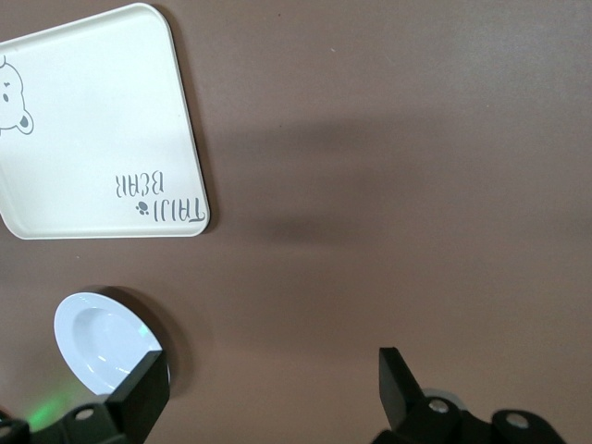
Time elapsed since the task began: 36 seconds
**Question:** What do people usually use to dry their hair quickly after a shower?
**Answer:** A hair dryer

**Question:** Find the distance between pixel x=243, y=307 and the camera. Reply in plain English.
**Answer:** Estimated at 48.0 centimetres.

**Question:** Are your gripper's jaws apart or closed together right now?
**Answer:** Open, jaws apart

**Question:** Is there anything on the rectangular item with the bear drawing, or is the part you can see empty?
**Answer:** The visible part is empty

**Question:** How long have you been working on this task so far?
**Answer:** I have been working on the task for 36 seconds.

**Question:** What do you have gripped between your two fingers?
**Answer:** Nothing

